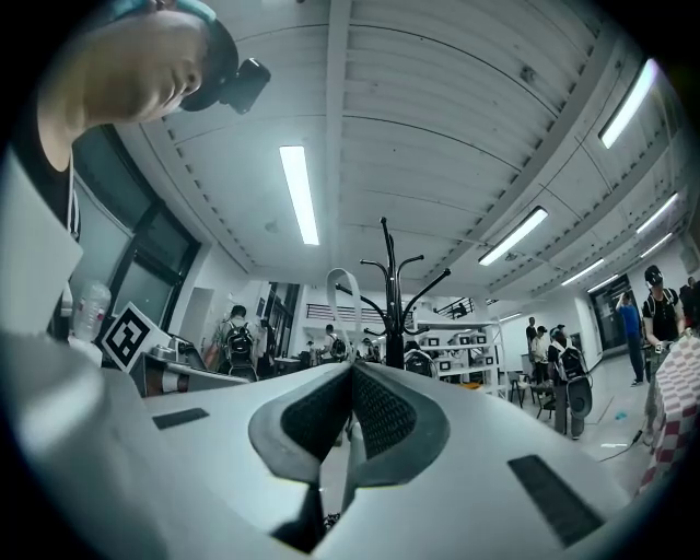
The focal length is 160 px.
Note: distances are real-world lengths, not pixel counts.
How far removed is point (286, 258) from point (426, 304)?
3.487 metres

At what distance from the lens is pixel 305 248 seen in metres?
2.668

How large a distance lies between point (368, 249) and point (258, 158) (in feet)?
6.154

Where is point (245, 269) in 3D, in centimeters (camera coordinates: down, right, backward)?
(-23.0, -224.2, -306.0)

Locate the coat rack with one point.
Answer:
[392,295]

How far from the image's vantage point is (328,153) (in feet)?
3.746

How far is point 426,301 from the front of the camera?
159.39 inches

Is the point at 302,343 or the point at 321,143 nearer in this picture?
the point at 321,143

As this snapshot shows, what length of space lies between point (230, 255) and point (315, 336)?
2.656m

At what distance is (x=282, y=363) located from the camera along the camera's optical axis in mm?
3749

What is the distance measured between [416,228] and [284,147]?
1734mm

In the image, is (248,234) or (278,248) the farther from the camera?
(278,248)

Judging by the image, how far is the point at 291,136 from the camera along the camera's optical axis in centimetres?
110.9

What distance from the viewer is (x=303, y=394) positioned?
0.066 meters

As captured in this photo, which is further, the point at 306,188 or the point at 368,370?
the point at 306,188

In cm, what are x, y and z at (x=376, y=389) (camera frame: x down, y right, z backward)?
(6.0, 1.3, -8.0)

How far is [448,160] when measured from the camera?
3.910ft

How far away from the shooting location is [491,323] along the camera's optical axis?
2.623 metres
